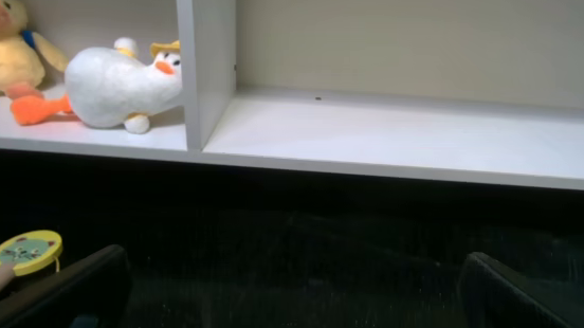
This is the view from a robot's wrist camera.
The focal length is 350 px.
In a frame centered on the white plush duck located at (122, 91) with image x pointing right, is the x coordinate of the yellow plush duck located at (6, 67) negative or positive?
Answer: negative
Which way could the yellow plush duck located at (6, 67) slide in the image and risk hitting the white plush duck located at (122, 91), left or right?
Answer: right
